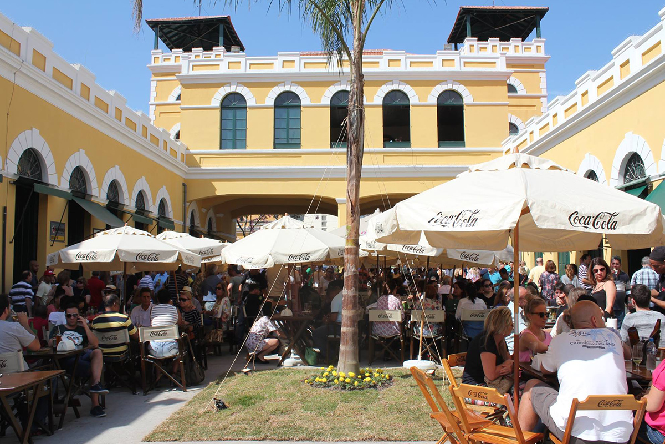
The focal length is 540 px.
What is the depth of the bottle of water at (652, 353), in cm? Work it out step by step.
Edge pixels: (652, 338), (650, 372)
Physical size ≈ 30.3 cm
Size in the image = √((652 - 650)² + (372 - 338)²) = 34 px
Depth = focal length × physical size / size in the image = 540 × 30.3 / 34 = 481.2 cm
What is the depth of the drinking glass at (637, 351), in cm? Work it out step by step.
Edge pixels: (640, 341), (637, 365)
Physical size ≈ 22.5 cm
Size in the image = √((640 - 637)² + (365 - 341)²) = 24 px
Depth = focal length × physical size / size in the image = 540 × 22.5 / 24 = 506.2 cm
